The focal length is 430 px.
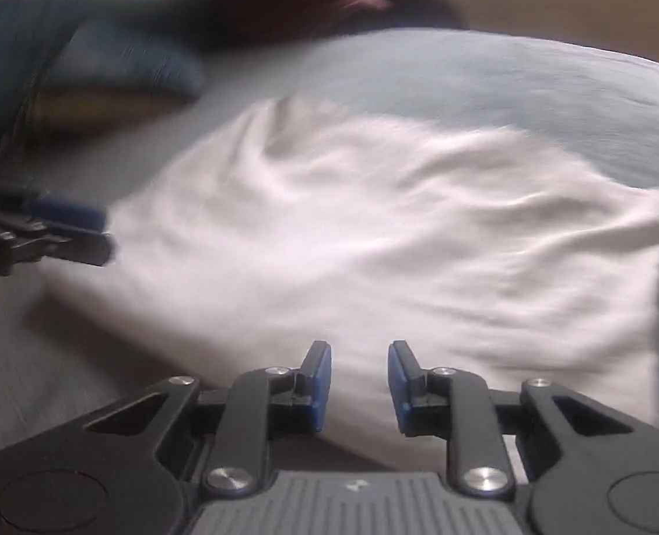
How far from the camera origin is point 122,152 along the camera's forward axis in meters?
0.464

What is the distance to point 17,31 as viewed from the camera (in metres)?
0.690

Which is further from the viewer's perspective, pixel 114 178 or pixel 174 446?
pixel 114 178

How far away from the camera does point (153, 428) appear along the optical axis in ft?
0.230

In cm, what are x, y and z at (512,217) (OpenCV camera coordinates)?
(10.2, -2.8, 22.8)

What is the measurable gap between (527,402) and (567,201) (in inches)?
7.44

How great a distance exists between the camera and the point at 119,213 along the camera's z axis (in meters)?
0.336

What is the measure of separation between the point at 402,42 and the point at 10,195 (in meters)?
0.548

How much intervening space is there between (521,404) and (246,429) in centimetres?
5.7

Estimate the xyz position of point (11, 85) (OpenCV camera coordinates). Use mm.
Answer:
(-563, -310, 562)

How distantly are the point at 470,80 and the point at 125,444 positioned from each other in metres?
0.453

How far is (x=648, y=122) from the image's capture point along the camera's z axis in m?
0.290

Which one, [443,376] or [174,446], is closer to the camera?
[174,446]

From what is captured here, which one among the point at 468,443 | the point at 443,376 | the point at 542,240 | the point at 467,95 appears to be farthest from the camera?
the point at 467,95

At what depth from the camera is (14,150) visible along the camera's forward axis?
1.948ft

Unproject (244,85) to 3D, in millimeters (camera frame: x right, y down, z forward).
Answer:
(-117, -242, 542)

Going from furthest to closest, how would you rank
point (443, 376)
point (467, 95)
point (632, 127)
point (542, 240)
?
point (467, 95) → point (632, 127) → point (542, 240) → point (443, 376)

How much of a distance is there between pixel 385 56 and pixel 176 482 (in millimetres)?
571

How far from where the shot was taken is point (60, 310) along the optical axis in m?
0.277

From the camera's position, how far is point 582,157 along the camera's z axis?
26.6 cm

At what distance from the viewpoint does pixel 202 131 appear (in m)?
0.442

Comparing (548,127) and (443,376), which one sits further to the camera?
(548,127)

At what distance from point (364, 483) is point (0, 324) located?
1.161 feet
